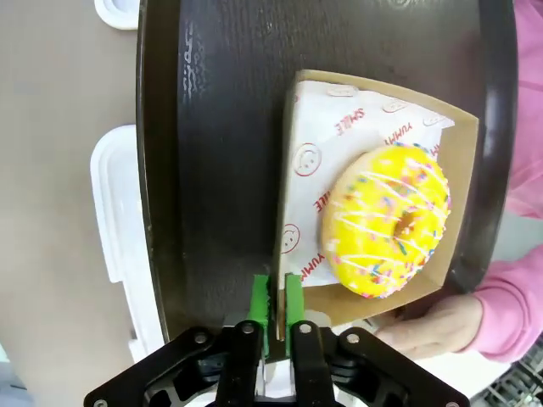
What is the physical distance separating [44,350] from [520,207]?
82.8cm

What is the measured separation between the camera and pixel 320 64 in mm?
152

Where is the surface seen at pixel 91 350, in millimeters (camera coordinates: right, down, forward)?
(-275, 214, 374)

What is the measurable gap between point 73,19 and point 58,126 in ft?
0.416

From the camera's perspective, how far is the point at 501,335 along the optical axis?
219mm

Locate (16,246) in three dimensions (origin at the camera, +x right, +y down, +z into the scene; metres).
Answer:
(-0.334, 0.048, 0.299)

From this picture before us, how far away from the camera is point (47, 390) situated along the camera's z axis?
0.370 m

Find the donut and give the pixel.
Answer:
[389, 220]

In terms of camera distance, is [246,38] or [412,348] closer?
[246,38]

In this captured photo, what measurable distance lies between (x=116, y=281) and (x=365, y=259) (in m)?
0.298

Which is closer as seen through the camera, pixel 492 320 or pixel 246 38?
pixel 246 38

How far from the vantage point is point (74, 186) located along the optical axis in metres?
0.306

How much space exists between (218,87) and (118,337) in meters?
0.398

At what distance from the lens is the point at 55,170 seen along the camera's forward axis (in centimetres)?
29.3

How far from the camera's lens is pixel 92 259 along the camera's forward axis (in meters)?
0.339

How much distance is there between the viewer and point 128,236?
1.107 ft

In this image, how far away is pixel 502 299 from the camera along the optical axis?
0.228 m

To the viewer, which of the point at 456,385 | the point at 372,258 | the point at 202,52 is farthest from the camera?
the point at 456,385
